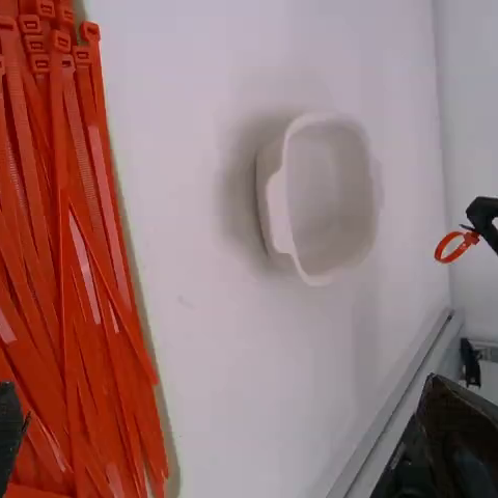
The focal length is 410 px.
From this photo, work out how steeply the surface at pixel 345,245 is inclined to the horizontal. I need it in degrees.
78
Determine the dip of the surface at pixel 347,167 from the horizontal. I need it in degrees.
73
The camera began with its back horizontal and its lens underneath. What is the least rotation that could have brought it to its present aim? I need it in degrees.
54
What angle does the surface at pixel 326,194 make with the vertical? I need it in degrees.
87
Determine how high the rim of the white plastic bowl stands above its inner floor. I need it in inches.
1.6
